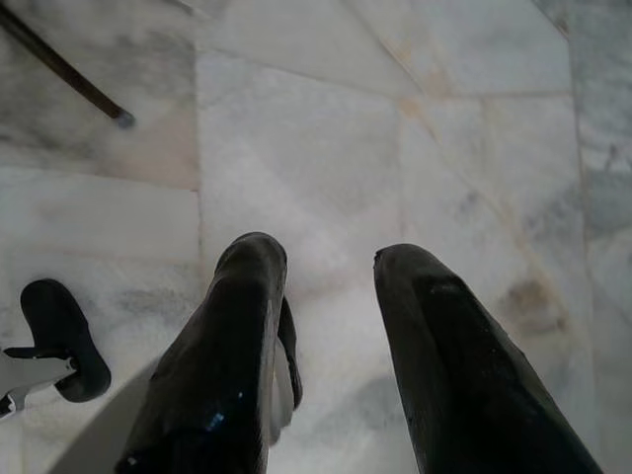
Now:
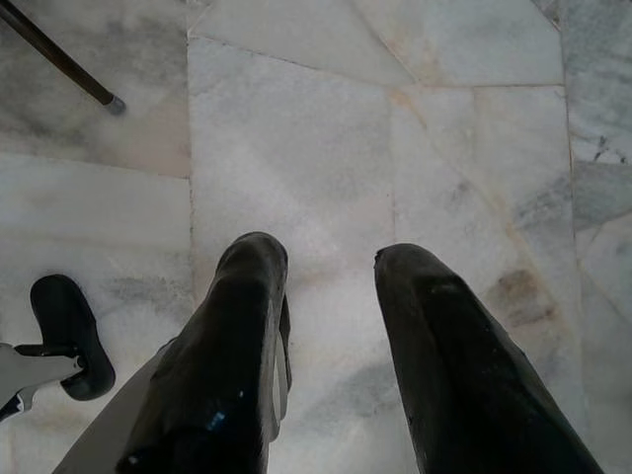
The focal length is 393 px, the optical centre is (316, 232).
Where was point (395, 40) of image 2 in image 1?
[403, 51]
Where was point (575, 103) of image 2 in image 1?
[584, 112]
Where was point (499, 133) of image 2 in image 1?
[507, 143]
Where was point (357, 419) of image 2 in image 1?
[367, 431]
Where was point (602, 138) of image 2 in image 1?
[613, 147]
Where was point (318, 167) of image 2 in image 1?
[326, 178]
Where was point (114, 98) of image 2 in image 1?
[122, 111]
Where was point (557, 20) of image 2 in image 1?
[565, 28]
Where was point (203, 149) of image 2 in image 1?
[212, 161]
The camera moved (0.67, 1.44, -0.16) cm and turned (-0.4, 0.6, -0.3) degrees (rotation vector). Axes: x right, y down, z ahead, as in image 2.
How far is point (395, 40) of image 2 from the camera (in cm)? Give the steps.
In image 1: (403, 51)
Lens distortion: small
Corrected for the turn = (403, 51) rotated by (0.4, -0.6, 0.3) degrees = (400, 49)
Disparity in y = 49 - 40 = 9 px, too small to triangulate
Depth ≈ 61.7 cm
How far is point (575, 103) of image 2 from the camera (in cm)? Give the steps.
In image 1: (584, 112)
Lens distortion: small
Corrected for the turn = (584, 112) rotated by (0.4, -0.6, 0.3) degrees = (579, 111)
Disparity in y = 111 - 103 = 8 px, too small to triangulate
Depth ≈ 65.4 cm
